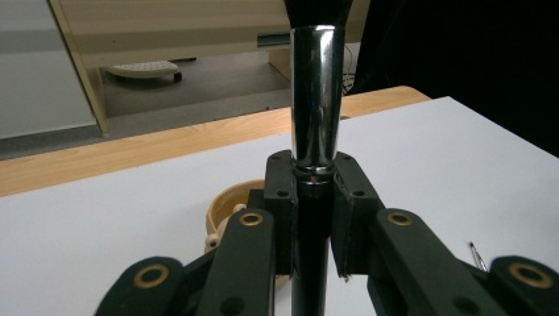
- the makeup brush at (315, 99) depth (from camera): 83 millimeters
- real distance the surface at (71, 133) to the makeup brush at (315, 99): 1553 millimeters
- the surface at (241, 48) camera depth: 1444 millimeters
- camera proximity the surface at (284, 194) vs the surface at (120, 58): the surface at (284, 194)
- spatial distance the surface at (509, 163) to the surface at (241, 48): 1281 millimeters
